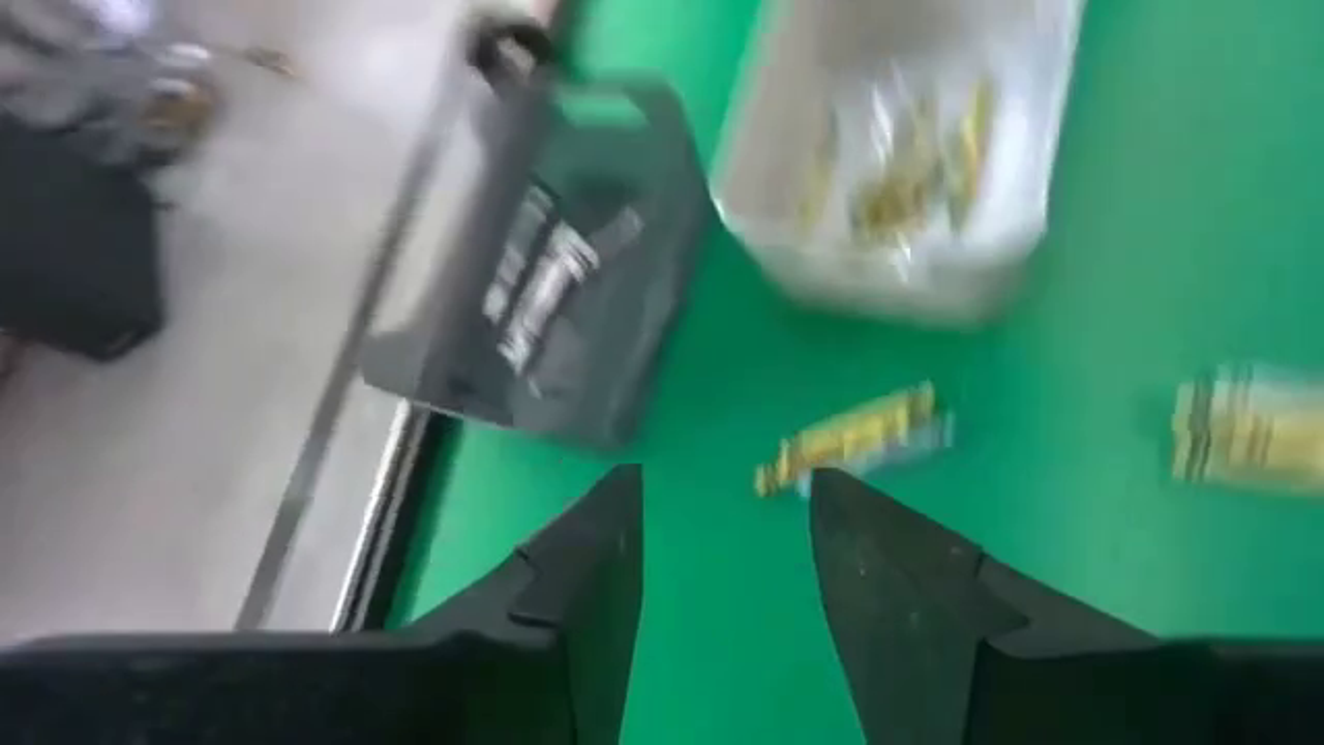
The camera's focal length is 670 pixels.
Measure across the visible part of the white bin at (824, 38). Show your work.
True size ≈ 16.2 cm
Edges: (731, 116), (1049, 169)
Apparent size = √((1049 - 731)² + (169 - 116)²) = 322 px
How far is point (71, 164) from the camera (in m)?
1.980
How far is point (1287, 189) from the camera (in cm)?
29.3
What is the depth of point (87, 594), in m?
1.709
